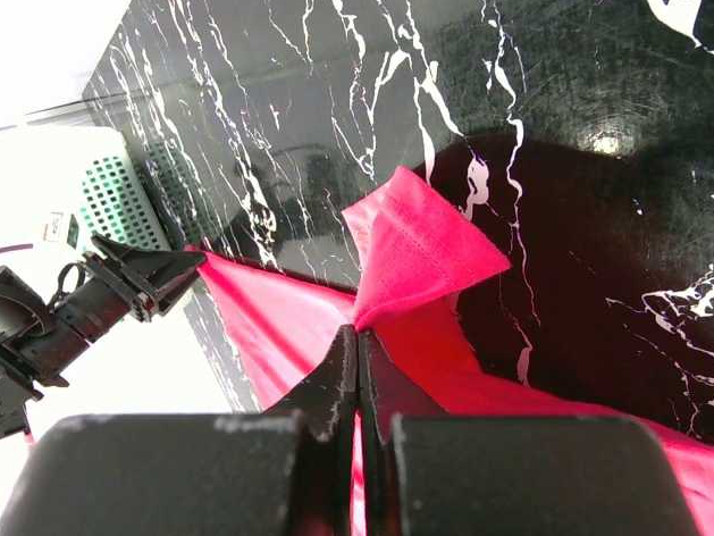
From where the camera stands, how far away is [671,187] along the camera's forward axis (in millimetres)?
135

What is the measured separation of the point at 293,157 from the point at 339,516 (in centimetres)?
26.2

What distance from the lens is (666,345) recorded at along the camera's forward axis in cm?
15.6

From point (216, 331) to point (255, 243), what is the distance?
34.4cm

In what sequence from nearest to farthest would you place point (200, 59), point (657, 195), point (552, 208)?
point (657, 195) < point (552, 208) < point (200, 59)

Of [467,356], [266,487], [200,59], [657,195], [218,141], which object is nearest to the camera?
[266,487]

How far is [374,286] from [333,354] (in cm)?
5.1

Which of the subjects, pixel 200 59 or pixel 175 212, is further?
pixel 175 212

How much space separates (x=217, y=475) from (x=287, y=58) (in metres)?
0.265

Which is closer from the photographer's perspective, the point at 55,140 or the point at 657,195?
the point at 657,195

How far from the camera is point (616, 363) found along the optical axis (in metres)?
0.176

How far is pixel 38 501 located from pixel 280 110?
0.927 ft

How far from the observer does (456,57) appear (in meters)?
0.173

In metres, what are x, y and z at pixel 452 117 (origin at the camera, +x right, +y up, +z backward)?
(0.040, 0.063, -0.186)

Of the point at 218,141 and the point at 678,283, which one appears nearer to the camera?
the point at 678,283

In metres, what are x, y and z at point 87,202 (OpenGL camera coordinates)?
(-0.362, 0.088, -0.599)

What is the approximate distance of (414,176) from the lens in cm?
19.8

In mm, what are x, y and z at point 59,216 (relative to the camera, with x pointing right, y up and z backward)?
(-349, 61, -522)

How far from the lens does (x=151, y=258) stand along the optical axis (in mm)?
521

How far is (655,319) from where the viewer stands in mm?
156

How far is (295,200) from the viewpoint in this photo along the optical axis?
1.056 ft

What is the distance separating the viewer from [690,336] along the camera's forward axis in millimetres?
149

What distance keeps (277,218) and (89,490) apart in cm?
33.6
